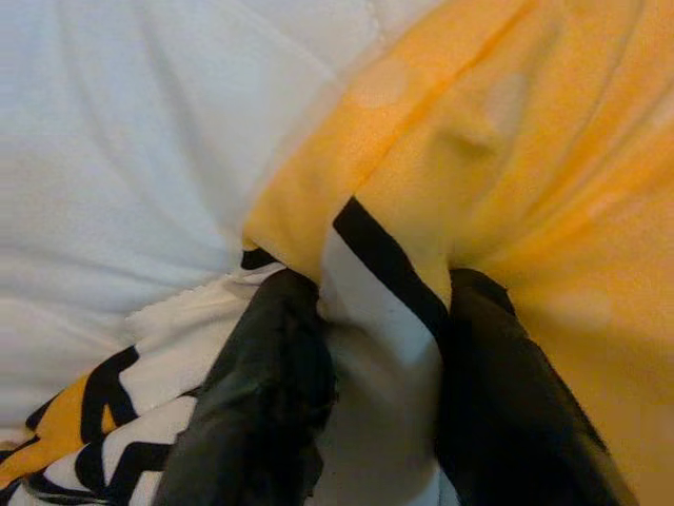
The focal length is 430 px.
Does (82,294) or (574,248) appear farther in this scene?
(82,294)

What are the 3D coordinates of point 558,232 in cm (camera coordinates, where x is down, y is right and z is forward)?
(-0.4, 4.6, 8.8)

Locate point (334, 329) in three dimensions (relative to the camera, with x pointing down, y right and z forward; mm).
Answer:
(13, 0, 73)

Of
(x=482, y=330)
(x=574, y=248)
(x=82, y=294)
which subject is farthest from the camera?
(x=82, y=294)

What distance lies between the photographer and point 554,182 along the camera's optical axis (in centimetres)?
8.4

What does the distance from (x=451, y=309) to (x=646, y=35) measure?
0.210ft

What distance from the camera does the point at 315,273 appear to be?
0.078 meters

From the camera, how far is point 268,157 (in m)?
0.096

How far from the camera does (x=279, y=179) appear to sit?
0.269ft

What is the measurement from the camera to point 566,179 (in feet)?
0.277

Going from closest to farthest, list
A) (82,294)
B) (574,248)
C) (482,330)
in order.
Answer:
(482,330) → (574,248) → (82,294)

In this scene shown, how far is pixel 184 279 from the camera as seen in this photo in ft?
0.369

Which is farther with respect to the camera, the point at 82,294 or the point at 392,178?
the point at 82,294

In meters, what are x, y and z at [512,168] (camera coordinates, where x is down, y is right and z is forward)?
(-0.015, 0.033, 0.079)

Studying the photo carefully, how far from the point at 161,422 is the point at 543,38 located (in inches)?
4.20

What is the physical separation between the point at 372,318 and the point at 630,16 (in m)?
0.075

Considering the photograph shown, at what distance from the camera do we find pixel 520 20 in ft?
0.256

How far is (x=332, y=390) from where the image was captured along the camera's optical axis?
0.070 meters

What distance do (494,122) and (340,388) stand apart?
53 mm

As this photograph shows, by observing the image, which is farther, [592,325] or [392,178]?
[592,325]

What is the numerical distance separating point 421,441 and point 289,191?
1.99 inches

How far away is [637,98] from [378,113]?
0.051 metres

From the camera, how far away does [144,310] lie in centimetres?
11.8
